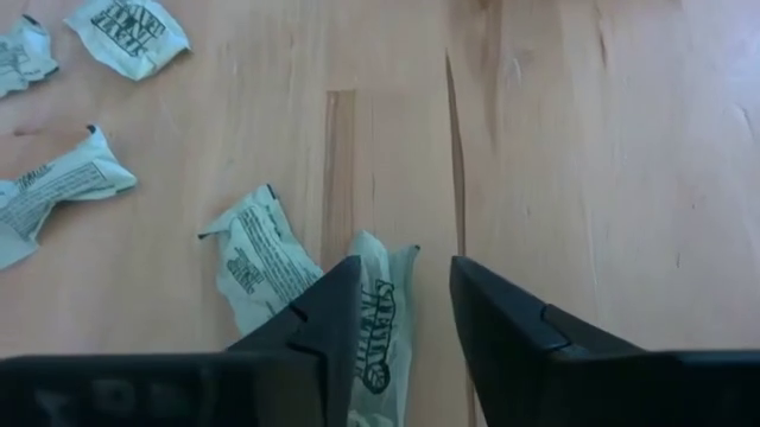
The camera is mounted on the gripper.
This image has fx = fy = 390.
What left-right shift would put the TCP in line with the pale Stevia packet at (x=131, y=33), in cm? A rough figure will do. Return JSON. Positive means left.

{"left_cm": 11}

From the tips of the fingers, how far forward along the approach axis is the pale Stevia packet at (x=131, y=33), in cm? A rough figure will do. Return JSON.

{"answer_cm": 7}

